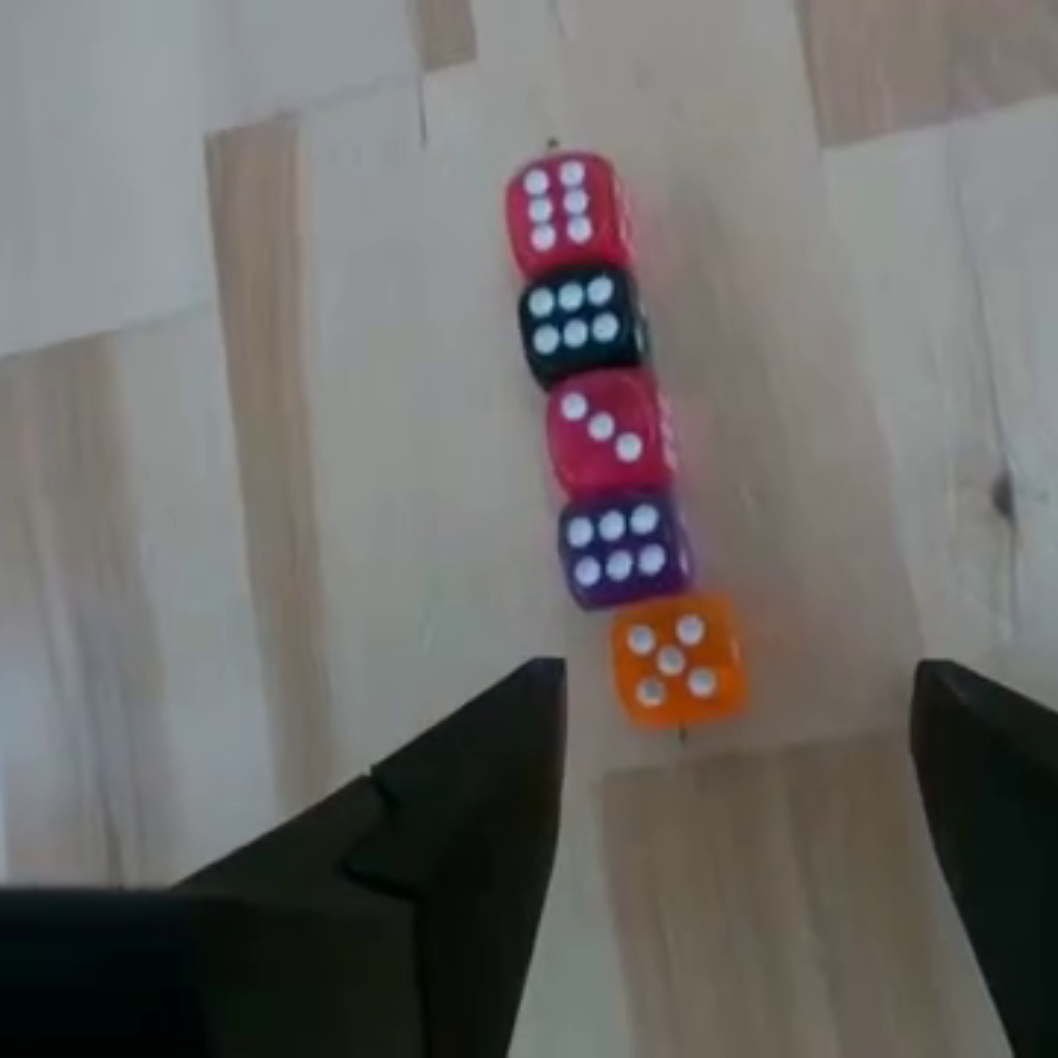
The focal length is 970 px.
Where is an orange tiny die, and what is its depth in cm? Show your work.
Location: (671, 633)
Opposite edges: (667, 597), (688, 725)
Apparent size = √((688 − 667)² + (725 − 597)²) = 130 px
Actual size ≈ 1.5 cm
Distance from the camera = focal length × actual size / apparent size = 970 × 1.5 / 130 = 11.2 cm
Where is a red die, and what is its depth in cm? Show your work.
Location: (606, 412)
Opposite edges: (547, 441), (669, 423)
Apparent size = √((669 − 547)² + (441 − 423)²) = 123 px
Actual size ≈ 1.5 cm
Distance from the camera = focal length × actual size / apparent size = 970 × 1.5 / 123 = 11.8 cm
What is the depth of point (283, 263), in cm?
13.8
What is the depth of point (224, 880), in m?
0.059
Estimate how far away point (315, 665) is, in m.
0.130
